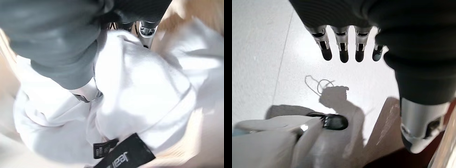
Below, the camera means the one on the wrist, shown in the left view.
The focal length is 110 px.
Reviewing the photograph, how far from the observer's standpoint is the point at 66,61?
0.071 metres

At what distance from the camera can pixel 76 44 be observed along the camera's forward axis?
63 millimetres

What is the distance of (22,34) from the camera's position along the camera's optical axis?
0.174 ft

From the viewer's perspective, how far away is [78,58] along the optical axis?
74 millimetres

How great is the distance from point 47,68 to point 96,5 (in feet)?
0.164

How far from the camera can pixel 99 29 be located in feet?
0.226

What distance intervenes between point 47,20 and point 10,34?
23 mm

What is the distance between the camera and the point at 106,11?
2.40 inches

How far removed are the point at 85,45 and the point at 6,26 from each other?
3.8 centimetres

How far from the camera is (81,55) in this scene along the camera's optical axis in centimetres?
7.4

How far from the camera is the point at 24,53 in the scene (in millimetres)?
66

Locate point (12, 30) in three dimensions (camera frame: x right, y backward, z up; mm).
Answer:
(-44, -52, 28)

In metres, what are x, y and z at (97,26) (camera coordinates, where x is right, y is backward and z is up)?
(-0.005, -0.066, 0.037)

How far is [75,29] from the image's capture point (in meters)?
0.056

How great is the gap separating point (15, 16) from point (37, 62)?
32mm

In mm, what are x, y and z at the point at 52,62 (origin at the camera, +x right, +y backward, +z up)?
(-35, -71, 17)
